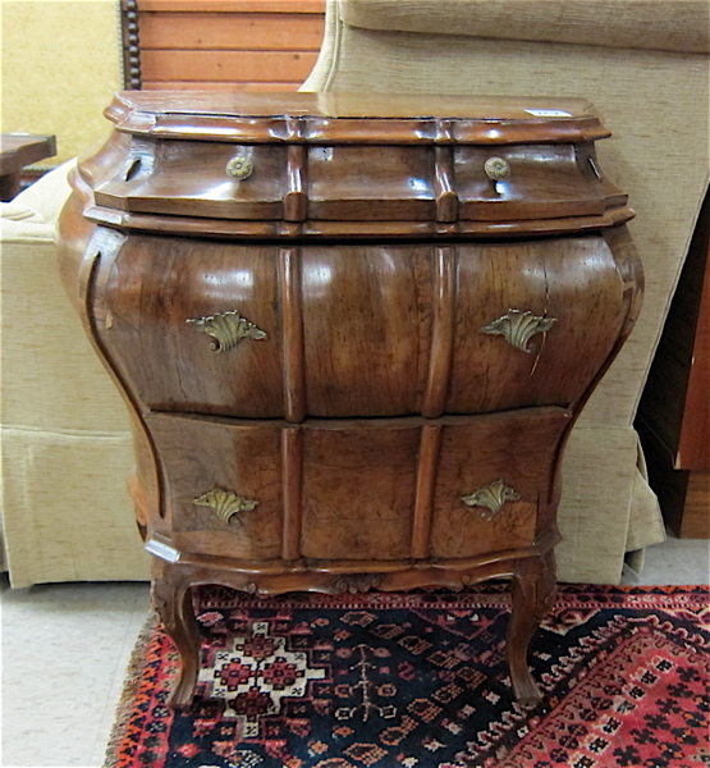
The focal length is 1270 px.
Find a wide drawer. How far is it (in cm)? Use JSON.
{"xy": [360, 325], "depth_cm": 144.6}
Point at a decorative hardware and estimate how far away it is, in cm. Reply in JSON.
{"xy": [227, 329], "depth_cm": 143.9}
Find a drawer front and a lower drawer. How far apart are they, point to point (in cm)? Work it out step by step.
Drawer front: pixel (355, 179), depth ≈ 143.1 cm
Lower drawer: pixel (357, 485), depth ≈ 157.4 cm
Difference in the image plane ≈ 35.6 cm
Depth difference = 157.4 − 143.1 = 14.3 cm
Total distance = √(difference in the image plane² + depth difference²) = √(35.6² + 14.3²) = 38.4 cm
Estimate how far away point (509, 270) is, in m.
1.45
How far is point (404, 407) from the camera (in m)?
1.52
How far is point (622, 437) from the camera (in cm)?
196.3
